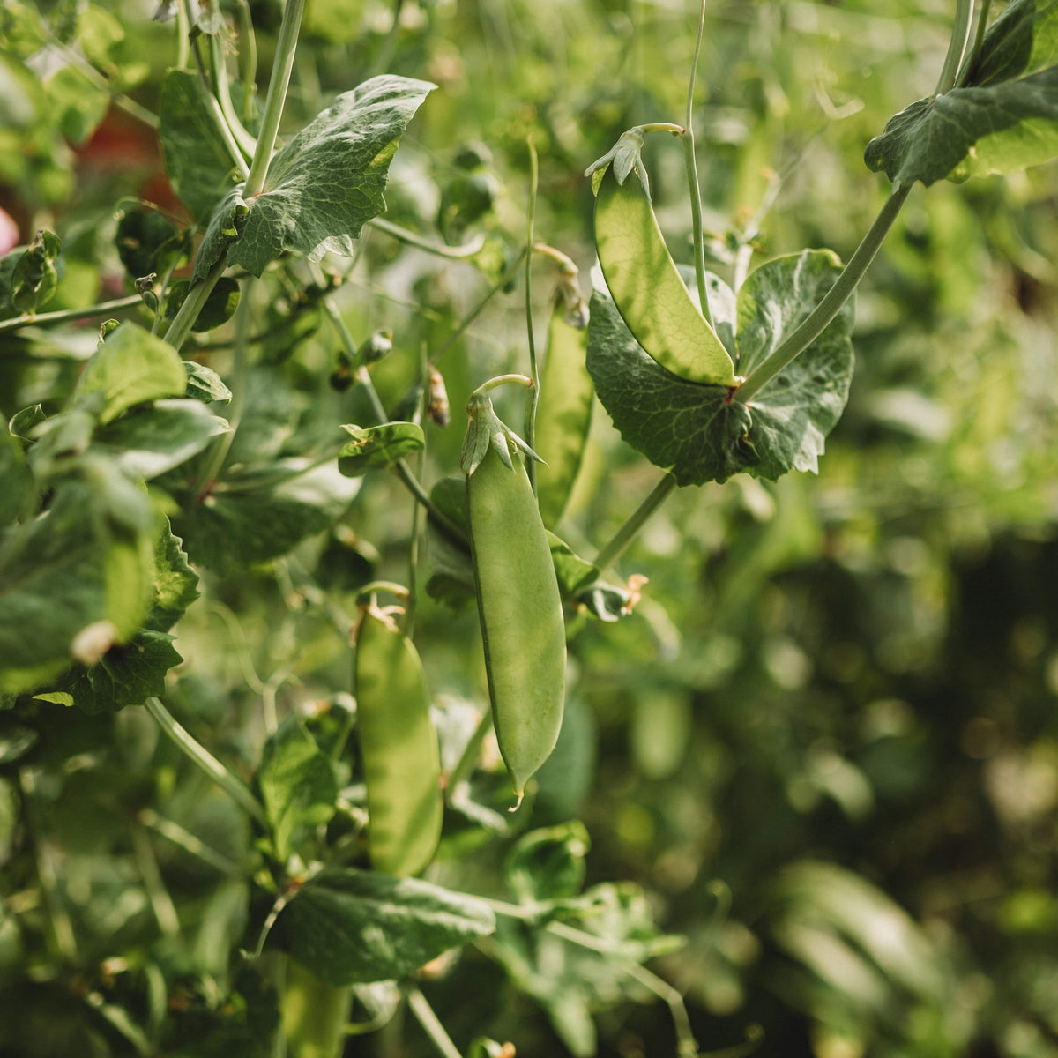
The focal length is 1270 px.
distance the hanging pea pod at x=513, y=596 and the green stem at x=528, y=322 5.2 cm.
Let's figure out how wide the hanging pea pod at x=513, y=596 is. 1.5 cm.
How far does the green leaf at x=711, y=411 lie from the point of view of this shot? 25.1 cm.
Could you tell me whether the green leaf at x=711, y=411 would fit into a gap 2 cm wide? No.
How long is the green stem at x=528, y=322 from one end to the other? 6.9 cm.
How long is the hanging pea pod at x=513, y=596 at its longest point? 7.7 cm.
